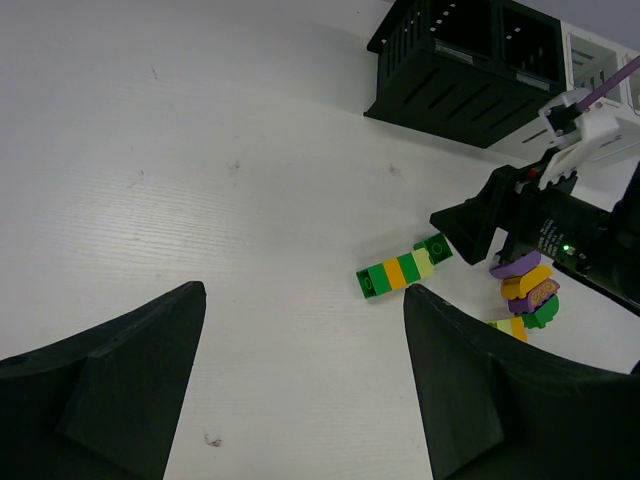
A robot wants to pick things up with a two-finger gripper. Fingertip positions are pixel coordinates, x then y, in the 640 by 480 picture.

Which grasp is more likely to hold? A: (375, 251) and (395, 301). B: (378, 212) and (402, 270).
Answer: A

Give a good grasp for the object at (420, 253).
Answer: [[383, 252], [400, 295]]

